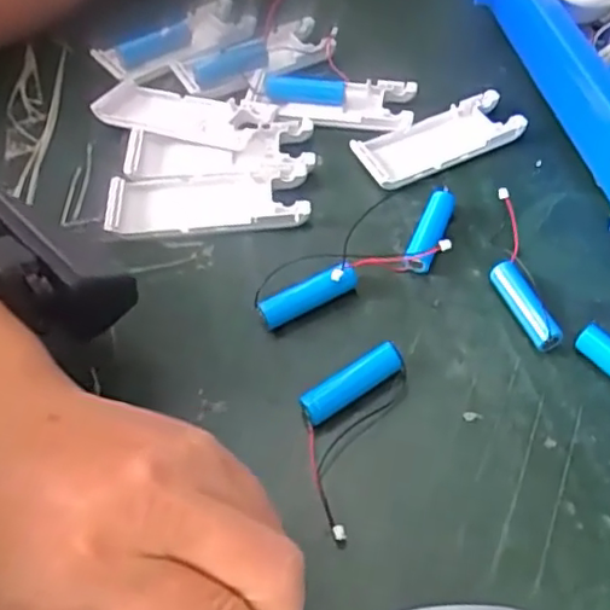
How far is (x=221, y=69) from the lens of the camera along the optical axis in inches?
18.28

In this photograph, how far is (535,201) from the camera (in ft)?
1.281

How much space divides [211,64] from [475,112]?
0.576 ft

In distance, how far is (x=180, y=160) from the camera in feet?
1.436

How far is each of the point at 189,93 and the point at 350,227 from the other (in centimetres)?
14.8

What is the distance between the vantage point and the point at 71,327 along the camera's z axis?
0.317 meters

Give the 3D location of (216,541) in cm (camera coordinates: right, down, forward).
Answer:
(-2.3, 6.6, 21.6)

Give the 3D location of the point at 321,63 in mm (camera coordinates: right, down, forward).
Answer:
(13, -164, 467)

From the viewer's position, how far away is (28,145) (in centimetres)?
44.5

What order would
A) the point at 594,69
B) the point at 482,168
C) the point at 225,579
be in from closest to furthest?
the point at 225,579 < the point at 594,69 < the point at 482,168

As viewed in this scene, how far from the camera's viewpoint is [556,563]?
283mm

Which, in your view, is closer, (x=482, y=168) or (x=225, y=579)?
(x=225, y=579)

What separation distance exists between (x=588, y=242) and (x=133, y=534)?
0.901 feet

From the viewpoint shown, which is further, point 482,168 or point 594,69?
point 482,168

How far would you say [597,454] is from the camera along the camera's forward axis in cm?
30.4

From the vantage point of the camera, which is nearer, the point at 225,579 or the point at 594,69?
the point at 225,579

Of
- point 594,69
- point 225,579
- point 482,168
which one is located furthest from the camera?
point 482,168

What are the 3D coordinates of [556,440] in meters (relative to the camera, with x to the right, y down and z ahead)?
(0.114, 0.060, 0.311)

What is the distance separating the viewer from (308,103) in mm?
442

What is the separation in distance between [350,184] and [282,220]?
0.050 metres

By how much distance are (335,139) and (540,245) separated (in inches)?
5.62

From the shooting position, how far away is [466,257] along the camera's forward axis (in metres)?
0.372

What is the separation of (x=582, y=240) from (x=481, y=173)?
0.075 metres
